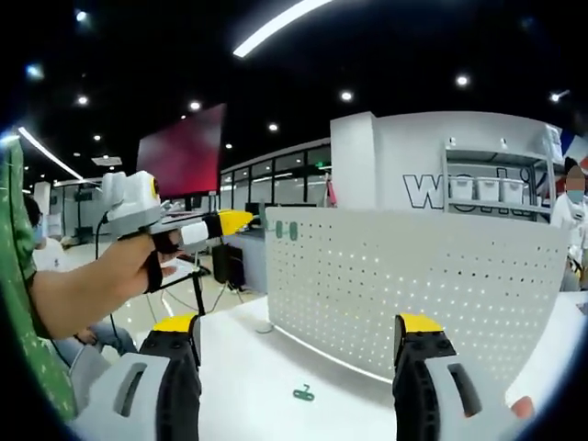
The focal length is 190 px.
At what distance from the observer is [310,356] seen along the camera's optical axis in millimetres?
420

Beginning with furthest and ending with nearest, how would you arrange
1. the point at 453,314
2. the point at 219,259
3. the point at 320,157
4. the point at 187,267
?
the point at 320,157, the point at 219,259, the point at 187,267, the point at 453,314

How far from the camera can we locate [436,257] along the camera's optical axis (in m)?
0.246

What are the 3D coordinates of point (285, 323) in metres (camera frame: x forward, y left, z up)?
(0.515, 0.035, -0.280)

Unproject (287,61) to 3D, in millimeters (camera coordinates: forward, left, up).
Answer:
(1807, 129, 2140)

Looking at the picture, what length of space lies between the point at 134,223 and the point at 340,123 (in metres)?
3.091

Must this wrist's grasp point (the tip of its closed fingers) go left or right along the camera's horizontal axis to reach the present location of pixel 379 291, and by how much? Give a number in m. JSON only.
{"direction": "right", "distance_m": 0.140}

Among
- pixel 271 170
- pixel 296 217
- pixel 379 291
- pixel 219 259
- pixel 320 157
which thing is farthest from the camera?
pixel 271 170

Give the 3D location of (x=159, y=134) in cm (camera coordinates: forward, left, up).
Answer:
(68.0, 66.3, 44.8)

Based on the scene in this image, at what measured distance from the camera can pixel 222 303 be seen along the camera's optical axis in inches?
84.17

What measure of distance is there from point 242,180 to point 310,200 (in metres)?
2.406

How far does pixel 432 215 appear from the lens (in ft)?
0.814

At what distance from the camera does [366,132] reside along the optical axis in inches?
94.24

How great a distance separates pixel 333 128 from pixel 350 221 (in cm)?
289.3

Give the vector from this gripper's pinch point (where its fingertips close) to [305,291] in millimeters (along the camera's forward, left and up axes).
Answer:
(322, -9, -99)

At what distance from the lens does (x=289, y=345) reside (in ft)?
1.522

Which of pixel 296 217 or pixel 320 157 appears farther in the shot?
pixel 320 157

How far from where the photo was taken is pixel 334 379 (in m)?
0.330

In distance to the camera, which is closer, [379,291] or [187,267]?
[379,291]

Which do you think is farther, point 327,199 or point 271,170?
point 271,170

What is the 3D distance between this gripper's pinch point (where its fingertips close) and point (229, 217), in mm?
149

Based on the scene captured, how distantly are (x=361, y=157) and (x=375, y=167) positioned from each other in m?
0.254

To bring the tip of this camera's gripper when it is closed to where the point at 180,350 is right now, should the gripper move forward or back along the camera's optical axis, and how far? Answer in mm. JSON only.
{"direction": "back", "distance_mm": 65}

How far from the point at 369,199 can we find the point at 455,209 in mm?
1207

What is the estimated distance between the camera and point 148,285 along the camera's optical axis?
177mm

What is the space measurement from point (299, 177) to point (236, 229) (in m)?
4.182

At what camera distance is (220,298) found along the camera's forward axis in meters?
2.263
